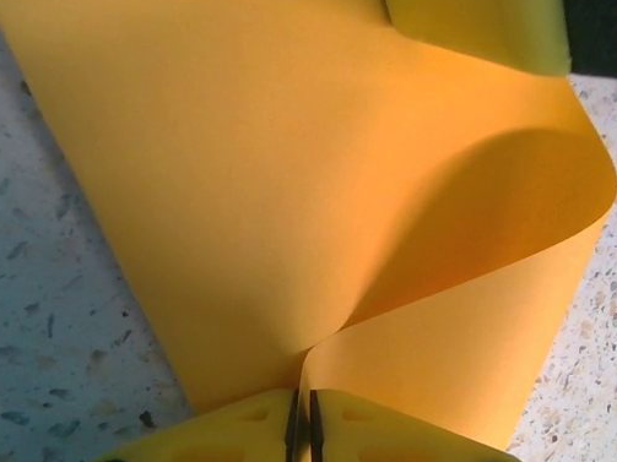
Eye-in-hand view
Of the spot at (x=90, y=226) and the spot at (x=513, y=83), the camera is closer to the spot at (x=90, y=226).
In camera coordinates, the spot at (x=320, y=112) has a depth of 8.5cm.
Out of the spot at (x=275, y=283) and the spot at (x=61, y=28), the one further from the camera is the spot at (x=275, y=283).
The estimated distance from the spot at (x=275, y=283) to the spot at (x=291, y=155) is 2.3cm.
Looking through the camera, the spot at (x=134, y=397) is about 8.0cm away.
Along the camera's viewing axis, the spot at (x=291, y=155) is 8.4cm out.
As the crow flies, the spot at (x=320, y=112) to the spot at (x=134, y=397) is 5.9cm.
